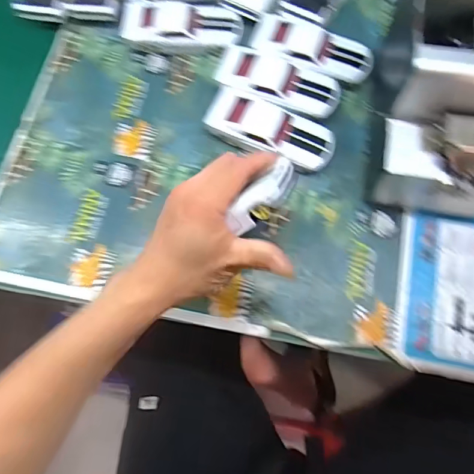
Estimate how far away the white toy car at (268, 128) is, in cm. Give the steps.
Edges: (210, 104), (332, 157)
Real span ~ 14.1 cm
Span in pixels = sqrt((332 - 210)**2 + (157 - 104)**2) = 133 px
Focal length ~ 420 px
Distance from the camera = focal length * real span / span in pixels = 420 * 14.1 / 133 = 44.5 cm
